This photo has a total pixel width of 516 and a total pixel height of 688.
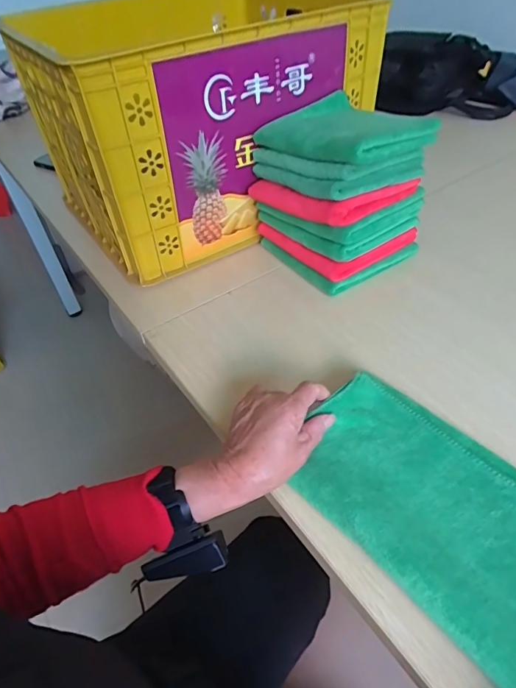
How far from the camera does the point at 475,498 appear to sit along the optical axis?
371mm

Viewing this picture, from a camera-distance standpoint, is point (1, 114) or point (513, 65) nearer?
point (513, 65)

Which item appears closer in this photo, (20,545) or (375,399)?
(20,545)

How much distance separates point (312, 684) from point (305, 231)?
934 mm

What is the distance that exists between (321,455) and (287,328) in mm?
200

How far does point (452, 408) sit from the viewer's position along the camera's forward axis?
483mm

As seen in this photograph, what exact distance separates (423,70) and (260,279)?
0.999 m

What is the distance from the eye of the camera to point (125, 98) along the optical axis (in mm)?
494

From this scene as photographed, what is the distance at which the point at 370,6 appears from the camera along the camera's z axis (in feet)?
2.050

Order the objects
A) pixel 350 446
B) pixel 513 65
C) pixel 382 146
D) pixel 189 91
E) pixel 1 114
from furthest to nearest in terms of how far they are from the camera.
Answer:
pixel 1 114, pixel 513 65, pixel 189 91, pixel 382 146, pixel 350 446

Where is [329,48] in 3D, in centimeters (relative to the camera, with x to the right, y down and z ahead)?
(9.9, -41.0, 61.2)

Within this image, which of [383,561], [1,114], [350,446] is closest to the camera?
[383,561]

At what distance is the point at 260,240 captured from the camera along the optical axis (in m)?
0.719

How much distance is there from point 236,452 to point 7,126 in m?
1.529

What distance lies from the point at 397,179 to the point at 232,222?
0.801 feet

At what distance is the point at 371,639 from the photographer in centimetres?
92.0

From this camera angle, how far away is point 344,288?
23.91 inches

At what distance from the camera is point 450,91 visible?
4.063 ft

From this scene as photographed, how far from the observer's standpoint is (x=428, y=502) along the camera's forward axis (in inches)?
14.67

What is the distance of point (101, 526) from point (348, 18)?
705 mm

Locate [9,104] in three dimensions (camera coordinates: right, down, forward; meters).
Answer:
(-0.761, -0.735, 1.345)

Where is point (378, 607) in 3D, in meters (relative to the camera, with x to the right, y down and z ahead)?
(0.092, 0.201, 0.326)

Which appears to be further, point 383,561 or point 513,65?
point 513,65
